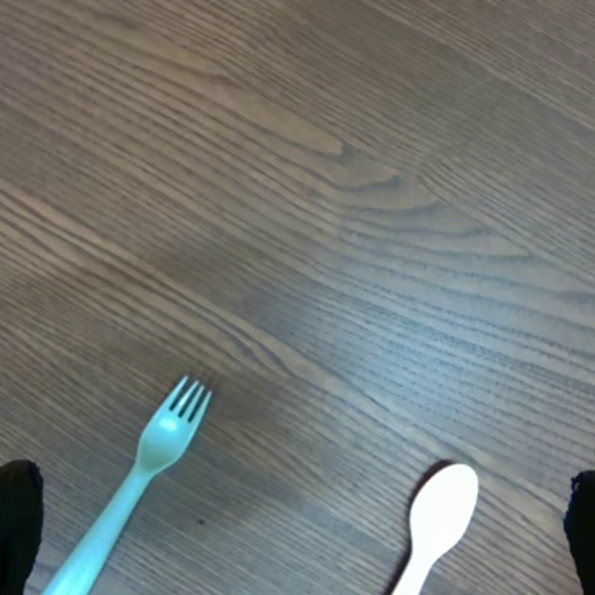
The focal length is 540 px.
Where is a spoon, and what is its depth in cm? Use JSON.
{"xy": [445, 501], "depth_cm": 30.5}
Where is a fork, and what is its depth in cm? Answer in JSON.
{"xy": [172, 423], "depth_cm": 29.8}
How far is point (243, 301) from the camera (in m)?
0.31
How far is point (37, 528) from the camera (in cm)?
9.5
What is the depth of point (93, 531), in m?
0.29
